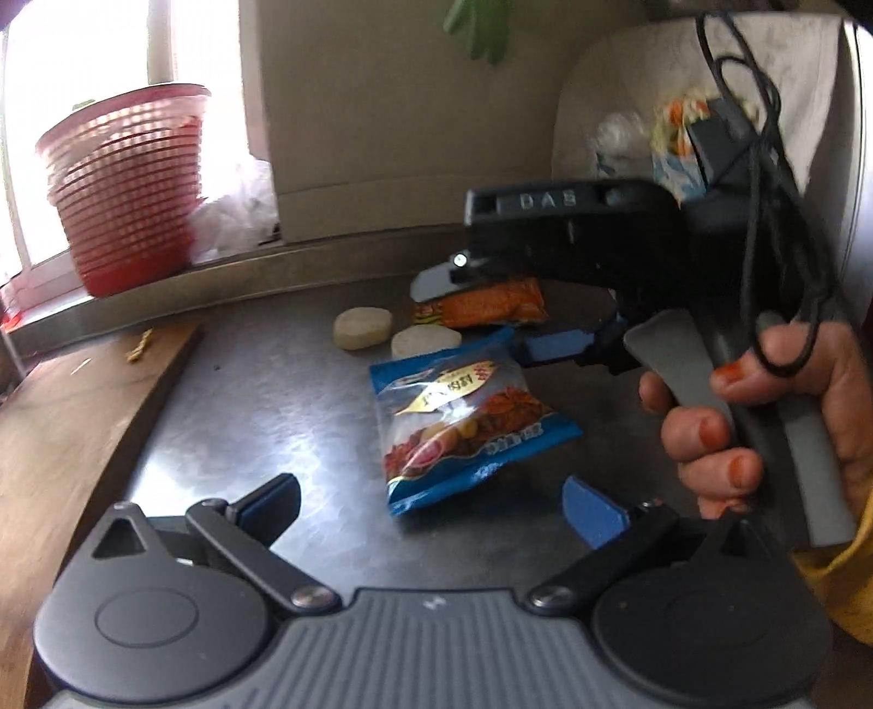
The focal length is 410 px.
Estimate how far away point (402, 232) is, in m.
0.412
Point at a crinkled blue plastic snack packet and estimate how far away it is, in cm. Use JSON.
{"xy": [459, 414], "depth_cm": 19.3}
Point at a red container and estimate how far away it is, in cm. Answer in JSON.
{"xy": [123, 161], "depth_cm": 26.7}
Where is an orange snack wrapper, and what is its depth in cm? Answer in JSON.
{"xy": [513, 301], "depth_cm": 32.9}
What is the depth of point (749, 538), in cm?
6.5
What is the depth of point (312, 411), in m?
0.247
